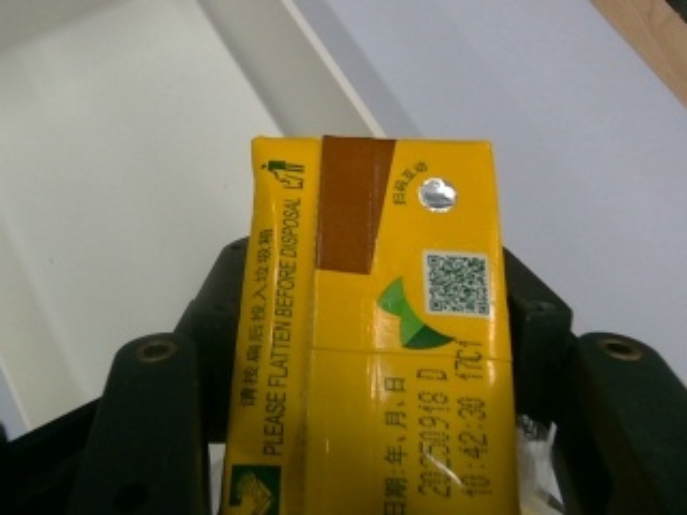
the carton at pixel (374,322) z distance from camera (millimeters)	76
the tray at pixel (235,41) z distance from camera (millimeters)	303
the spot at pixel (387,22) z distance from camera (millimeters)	316
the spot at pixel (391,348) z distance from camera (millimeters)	75
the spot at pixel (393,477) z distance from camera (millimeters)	68
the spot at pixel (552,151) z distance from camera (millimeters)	297
